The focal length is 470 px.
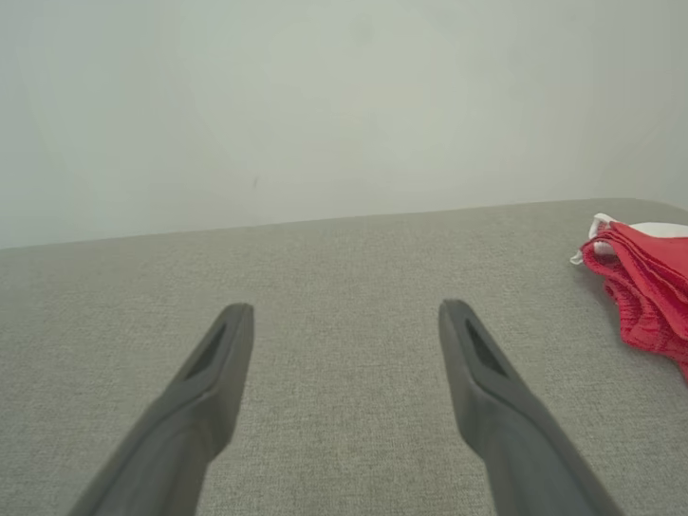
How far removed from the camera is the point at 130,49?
58.9 centimetres

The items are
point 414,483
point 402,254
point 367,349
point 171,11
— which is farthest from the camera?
point 171,11

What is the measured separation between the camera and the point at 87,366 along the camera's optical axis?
11.54 inches

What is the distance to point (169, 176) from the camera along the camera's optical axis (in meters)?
0.65

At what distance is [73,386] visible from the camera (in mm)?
279

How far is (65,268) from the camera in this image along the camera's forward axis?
1.394ft

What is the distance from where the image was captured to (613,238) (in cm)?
30.1

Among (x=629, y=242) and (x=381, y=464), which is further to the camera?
(x=629, y=242)

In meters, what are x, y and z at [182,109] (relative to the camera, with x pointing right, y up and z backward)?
(-0.203, 0.187, -0.616)

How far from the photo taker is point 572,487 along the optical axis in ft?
0.20

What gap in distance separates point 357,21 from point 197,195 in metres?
0.30

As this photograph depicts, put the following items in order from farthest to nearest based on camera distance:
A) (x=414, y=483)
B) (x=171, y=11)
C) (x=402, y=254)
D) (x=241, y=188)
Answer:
(x=241, y=188), (x=171, y=11), (x=402, y=254), (x=414, y=483)

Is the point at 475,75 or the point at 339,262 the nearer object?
the point at 339,262

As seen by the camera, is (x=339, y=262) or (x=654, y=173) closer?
(x=339, y=262)

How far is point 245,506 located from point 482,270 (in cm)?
23.7

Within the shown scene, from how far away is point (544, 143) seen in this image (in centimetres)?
61.8

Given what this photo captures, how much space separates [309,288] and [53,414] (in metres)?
0.18

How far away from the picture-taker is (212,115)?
0.62 m

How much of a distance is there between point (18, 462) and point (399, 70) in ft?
1.78

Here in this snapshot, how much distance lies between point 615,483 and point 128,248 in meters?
0.44

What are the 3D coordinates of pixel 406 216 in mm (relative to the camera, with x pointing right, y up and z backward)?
(67, 43, -489)

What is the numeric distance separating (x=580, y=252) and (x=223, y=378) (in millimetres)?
327

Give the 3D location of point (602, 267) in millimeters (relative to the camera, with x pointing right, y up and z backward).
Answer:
(172, -6, -300)
